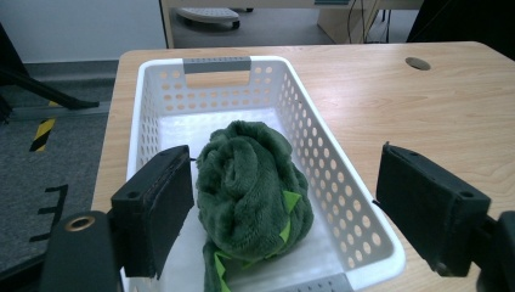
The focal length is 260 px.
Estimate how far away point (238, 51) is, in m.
0.482
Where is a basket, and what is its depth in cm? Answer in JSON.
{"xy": [347, 257], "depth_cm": 22.4}
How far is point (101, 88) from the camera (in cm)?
130.8
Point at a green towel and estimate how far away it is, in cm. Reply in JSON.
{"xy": [256, 213], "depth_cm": 16.6}
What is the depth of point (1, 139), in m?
1.049
